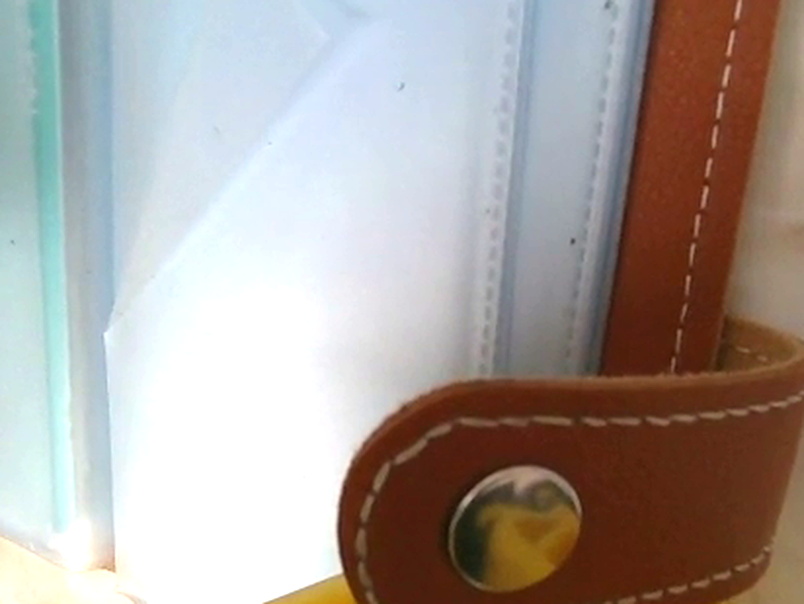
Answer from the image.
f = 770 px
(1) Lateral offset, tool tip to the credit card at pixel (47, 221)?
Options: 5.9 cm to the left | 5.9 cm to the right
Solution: 5.9 cm to the left
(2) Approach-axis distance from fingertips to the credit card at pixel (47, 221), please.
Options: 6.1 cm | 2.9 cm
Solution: 2.9 cm
